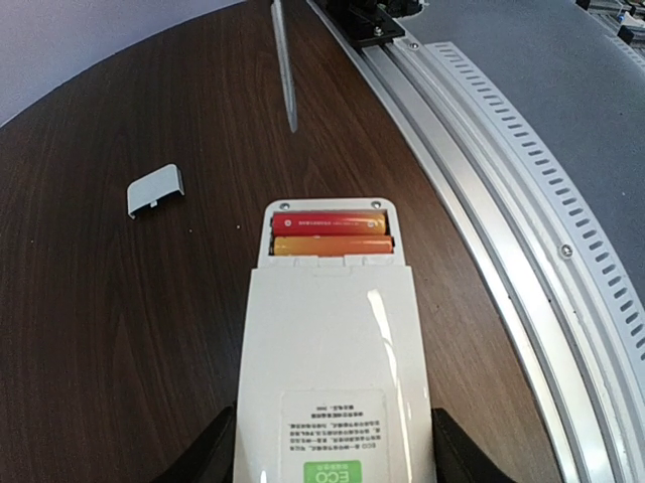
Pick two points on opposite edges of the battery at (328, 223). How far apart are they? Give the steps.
Real size ≈ 4.3 cm
Edge pixels: (272, 224), (385, 223)
Size in the image = √((385 - 272)² + (224 - 223)²) = 113 px
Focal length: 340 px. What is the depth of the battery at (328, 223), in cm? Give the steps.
Depth = focal length · real size / size in the image = 340 · 4.3 / 113 = 12.9 cm
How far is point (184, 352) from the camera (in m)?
0.218
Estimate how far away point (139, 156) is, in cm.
30.5
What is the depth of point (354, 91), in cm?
31.2
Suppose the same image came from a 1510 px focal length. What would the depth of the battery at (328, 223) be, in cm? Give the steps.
Depth = focal length · real size / size in the image = 1510 · 4.3 / 113 = 57.5 cm
